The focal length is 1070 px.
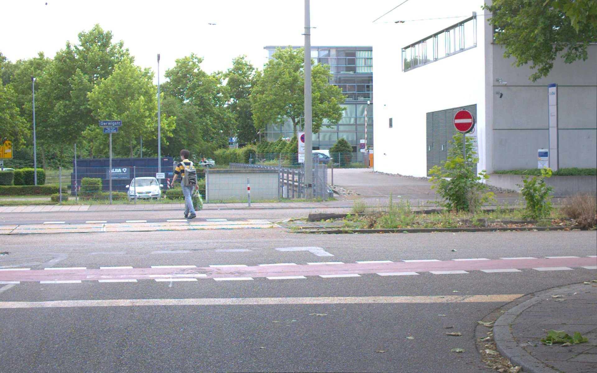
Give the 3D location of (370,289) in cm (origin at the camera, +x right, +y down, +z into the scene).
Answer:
(86, 124, 1240)

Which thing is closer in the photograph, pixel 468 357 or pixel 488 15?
pixel 468 357

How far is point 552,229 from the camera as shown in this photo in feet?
71.9

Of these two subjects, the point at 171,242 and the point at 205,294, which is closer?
the point at 205,294

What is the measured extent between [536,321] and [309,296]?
282 centimetres

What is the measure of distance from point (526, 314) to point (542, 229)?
38.2 feet

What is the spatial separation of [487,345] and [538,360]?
38.1 inches

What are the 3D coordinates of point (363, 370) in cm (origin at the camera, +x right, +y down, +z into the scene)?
(49, 137, 782)

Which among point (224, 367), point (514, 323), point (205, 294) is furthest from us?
point (205, 294)

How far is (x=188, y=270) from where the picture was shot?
14376 millimetres

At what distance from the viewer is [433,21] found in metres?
55.8

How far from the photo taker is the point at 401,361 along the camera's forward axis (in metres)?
8.16

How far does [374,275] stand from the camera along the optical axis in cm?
1385

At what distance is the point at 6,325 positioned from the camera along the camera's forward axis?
9.62 metres

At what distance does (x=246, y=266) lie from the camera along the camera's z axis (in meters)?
15.0

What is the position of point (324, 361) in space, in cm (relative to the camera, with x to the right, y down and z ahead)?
(22, 136, 816)

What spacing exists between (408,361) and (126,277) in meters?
6.25

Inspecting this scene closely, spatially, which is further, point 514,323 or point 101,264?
point 101,264

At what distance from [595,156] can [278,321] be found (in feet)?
126

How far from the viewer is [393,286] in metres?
12.7

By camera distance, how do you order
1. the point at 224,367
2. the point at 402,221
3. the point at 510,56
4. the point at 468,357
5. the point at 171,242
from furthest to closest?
the point at 510,56 → the point at 402,221 → the point at 171,242 → the point at 468,357 → the point at 224,367

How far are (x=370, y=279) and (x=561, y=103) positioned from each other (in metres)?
28.2

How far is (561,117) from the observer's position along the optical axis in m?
39.8
